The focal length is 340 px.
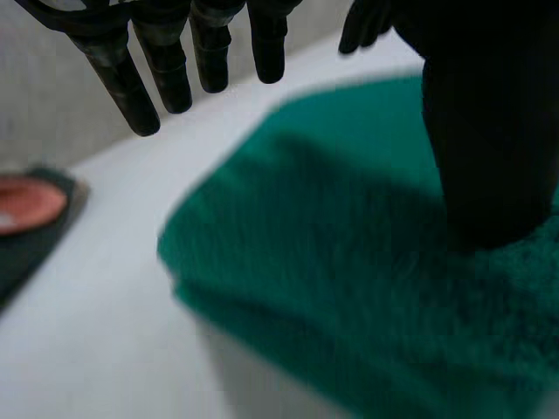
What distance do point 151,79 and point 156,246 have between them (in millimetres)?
475

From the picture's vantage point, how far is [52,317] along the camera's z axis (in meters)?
0.225

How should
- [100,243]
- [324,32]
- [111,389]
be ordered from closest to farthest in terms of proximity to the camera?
[111,389] < [100,243] < [324,32]

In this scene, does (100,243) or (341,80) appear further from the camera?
(341,80)

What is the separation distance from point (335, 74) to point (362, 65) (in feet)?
0.117

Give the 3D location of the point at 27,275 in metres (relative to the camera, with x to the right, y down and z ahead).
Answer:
(-0.206, 0.051, 0.277)

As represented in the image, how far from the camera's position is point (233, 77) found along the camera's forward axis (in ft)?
2.266

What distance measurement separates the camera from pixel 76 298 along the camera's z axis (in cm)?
23.5

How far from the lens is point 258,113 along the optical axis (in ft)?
1.444

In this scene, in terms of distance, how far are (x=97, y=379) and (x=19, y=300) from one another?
5.40 inches

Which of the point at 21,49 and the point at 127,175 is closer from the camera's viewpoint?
the point at 127,175

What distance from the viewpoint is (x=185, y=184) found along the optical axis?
329 mm

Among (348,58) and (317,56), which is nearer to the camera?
(348,58)

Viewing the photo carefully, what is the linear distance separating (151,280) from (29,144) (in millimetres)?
510

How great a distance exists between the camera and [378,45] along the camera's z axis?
1.661 ft

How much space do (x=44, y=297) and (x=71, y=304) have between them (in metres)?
0.035

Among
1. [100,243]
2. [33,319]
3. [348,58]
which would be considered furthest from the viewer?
[348,58]

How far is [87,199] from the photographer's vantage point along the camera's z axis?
0.396 meters

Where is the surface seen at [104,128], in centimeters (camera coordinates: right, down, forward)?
(-31.7, -15.1, 61.5)

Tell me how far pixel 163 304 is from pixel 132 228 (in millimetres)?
119

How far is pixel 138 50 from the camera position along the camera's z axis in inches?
23.51

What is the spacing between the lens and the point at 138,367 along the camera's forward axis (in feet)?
0.547

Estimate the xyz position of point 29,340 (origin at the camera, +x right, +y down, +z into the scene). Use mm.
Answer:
(-158, 81, 214)
